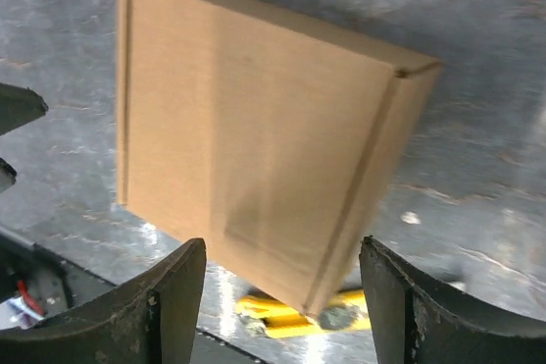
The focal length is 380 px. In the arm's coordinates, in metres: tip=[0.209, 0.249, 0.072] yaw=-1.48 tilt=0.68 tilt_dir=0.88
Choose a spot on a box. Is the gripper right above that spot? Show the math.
Box: pixel (266, 117)
Going straight down, the gripper lands at: (281, 247)
Gap right in the picture: about -0.004 m
Gap up in the picture: about 0.051 m
Picture right, in the arm's axes = (cos(yaw), sin(yaw)) = (cos(-1.48), sin(-1.48)) = (0.091, -0.996)
Picture up, in the arm's axes = (-sin(yaw), cos(yaw)) = (0.996, 0.091)
Move = gap right * picture right + gap up * picture up = -0.004 * (0.091, -0.996) + 0.051 * (0.996, 0.091) = (0.050, 0.009) m
New position = tip + move = (0.209, 0.249) + (0.050, 0.009) = (0.259, 0.258) m
Length of the move = sqrt(0.050^2 + 0.009^2) = 0.051 m
Lined up (within 0.02 m)? 0.051 >= 0.02, so no
